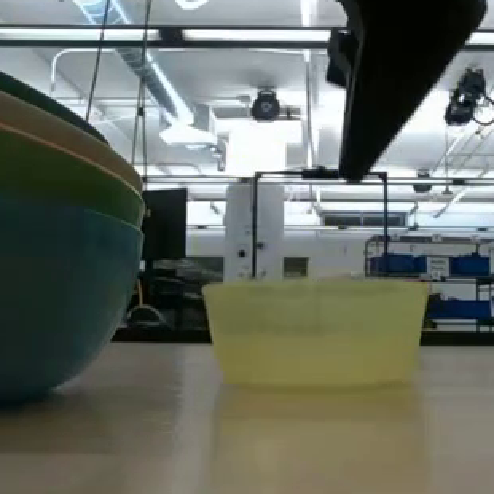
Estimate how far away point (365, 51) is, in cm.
21.5
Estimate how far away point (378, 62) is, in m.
0.218
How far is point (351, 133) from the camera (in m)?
0.222
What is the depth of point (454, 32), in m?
0.213
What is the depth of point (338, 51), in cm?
26.3
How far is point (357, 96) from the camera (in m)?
0.219
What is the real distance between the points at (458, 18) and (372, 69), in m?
0.039
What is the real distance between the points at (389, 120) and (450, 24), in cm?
4.5
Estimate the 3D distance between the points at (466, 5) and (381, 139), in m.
0.060
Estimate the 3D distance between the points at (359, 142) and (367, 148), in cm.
0.4
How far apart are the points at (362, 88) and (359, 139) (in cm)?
2.1
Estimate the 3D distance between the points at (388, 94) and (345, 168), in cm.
3.9
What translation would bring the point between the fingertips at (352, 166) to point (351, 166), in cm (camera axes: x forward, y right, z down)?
0.7, 0.0, -0.1
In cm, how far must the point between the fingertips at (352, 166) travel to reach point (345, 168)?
0.7
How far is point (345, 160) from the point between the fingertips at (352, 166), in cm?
0.9
